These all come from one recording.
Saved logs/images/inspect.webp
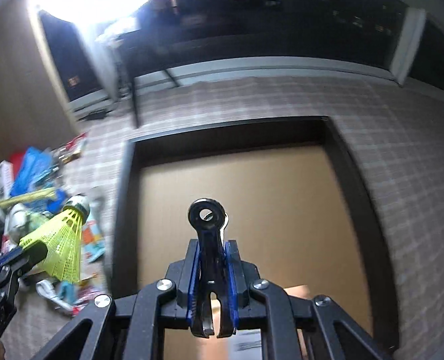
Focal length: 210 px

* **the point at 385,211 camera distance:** 25.6 centimetres
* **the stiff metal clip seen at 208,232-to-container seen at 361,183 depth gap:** 12.7 centimetres
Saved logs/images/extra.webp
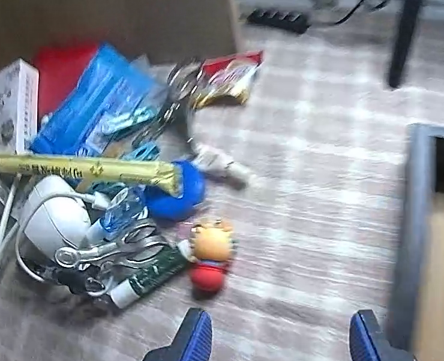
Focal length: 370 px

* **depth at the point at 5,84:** 35.1 centimetres
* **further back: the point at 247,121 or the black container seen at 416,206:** The point at 247,121
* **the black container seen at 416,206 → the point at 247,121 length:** 17.0 centimetres
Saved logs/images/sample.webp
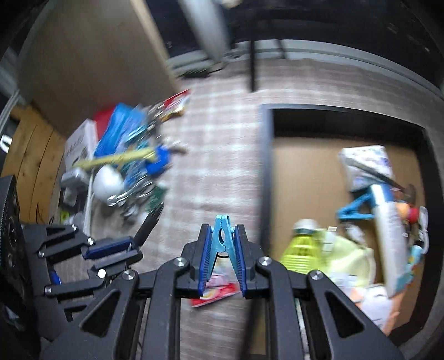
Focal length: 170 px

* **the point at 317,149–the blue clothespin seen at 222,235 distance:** 18.5 centimetres
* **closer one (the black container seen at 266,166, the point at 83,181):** The black container seen at 266,166
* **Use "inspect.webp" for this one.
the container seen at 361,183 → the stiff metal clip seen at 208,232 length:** 23.3 centimetres
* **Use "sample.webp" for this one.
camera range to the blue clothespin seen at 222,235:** 12.0 centimetres
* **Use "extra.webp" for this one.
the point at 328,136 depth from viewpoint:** 29.6 centimetres
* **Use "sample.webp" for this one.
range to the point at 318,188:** 19.9 centimetres
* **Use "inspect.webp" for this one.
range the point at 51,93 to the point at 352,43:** 75.1 centimetres
